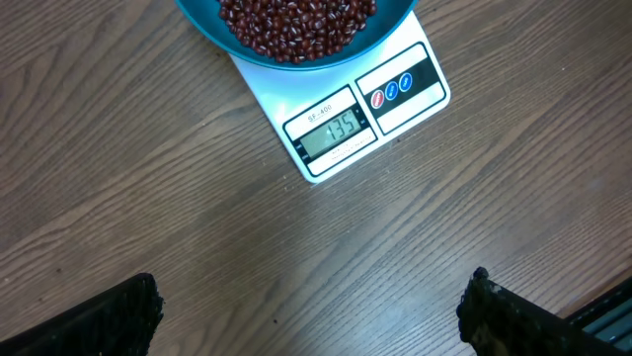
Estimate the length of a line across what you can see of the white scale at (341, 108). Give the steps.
Real span ≈ 15.4 cm
Edge pixels: (270, 123), (423, 32)
Apparent span = √((423 − 270)² + (123 − 32)²) = 178 px
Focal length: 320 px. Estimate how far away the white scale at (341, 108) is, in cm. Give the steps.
Depth = focal length × real span ÷ apparent span = 320 × 15.4 ÷ 178 = 27.7 cm
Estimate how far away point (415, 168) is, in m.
0.310
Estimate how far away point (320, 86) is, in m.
0.274
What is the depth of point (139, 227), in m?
0.299
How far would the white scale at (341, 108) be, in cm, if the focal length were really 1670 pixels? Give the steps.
Depth = focal length × real span ÷ apparent span = 1670 × 15.4 ÷ 178 = 144.5 cm
